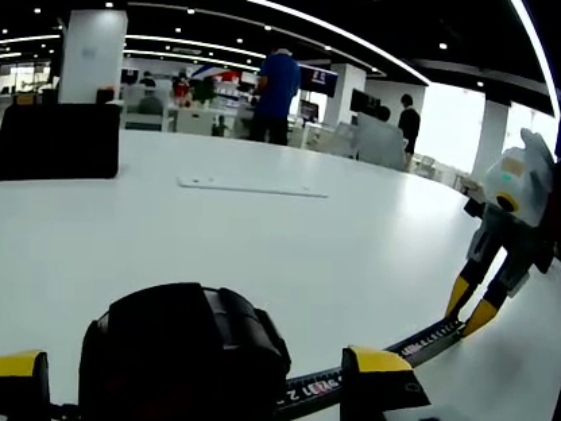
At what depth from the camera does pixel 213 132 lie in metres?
3.462

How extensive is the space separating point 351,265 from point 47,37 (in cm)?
684.5

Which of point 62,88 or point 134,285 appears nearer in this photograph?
point 134,285

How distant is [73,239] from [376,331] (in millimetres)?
302

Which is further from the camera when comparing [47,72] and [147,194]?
[47,72]

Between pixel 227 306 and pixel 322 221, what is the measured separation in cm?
36.2

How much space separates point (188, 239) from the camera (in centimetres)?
29.5

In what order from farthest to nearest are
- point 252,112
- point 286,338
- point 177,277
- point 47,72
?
point 47,72 → point 252,112 → point 177,277 → point 286,338

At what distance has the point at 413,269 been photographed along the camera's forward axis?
368 millimetres

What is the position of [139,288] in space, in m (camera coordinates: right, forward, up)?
(-0.110, 0.203, -0.063)

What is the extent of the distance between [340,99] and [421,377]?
7.045 m

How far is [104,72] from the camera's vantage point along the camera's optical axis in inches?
174.23

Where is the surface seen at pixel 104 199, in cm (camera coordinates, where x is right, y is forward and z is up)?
(-23.4, 33.3, 1.7)

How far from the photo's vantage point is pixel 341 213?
51.0cm

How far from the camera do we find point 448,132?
17.197 ft

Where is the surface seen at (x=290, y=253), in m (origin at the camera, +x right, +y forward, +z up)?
(0.012, 0.327, -0.048)

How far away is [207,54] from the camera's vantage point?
5.568m

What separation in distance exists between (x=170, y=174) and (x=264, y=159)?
0.367 m

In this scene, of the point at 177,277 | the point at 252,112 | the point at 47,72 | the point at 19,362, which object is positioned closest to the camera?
the point at 19,362

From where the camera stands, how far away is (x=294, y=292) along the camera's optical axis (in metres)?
0.257

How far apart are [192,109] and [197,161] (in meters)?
2.788

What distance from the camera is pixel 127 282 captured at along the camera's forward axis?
20.3 cm

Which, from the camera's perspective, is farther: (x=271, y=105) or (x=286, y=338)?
(x=271, y=105)
